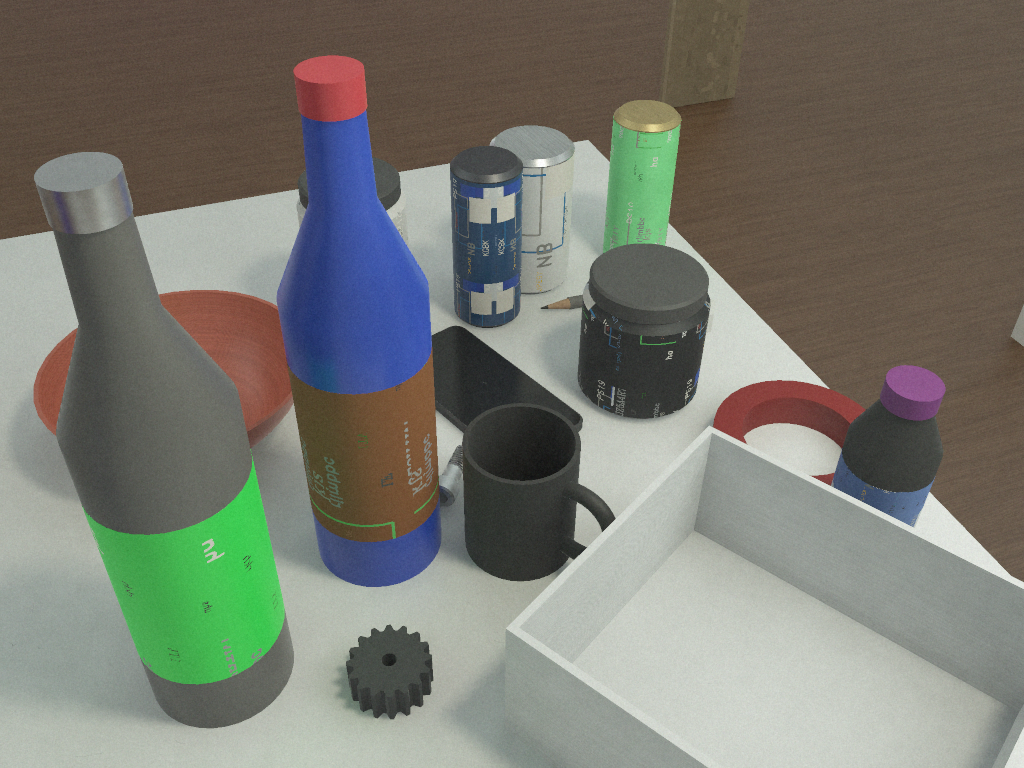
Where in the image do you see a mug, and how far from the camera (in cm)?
(530, 511), 56.2 cm

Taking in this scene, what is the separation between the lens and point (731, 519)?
601 millimetres

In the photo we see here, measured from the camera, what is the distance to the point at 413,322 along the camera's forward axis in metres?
0.492

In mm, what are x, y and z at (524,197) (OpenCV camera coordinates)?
(10, -142, 768)

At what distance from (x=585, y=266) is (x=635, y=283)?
0.647ft

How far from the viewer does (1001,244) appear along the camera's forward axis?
250.5 centimetres

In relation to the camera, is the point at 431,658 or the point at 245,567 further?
the point at 431,658

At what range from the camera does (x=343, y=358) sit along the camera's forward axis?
19.09 inches

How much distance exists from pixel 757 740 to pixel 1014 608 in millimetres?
144

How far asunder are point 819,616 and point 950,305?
1.935 m

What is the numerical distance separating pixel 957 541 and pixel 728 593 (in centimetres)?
15.7

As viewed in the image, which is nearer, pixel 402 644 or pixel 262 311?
pixel 402 644

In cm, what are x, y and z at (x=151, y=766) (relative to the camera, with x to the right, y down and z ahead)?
(-18.2, 19.3, 50.7)

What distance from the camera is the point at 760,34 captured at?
357.0 centimetres

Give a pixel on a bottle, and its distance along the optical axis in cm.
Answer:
(358,348), 48.2 cm

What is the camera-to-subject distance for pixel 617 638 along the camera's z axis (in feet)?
1.856

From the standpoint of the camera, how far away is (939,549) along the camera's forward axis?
20.17 inches

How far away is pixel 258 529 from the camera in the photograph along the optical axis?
1.553 ft

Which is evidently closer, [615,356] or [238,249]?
[615,356]
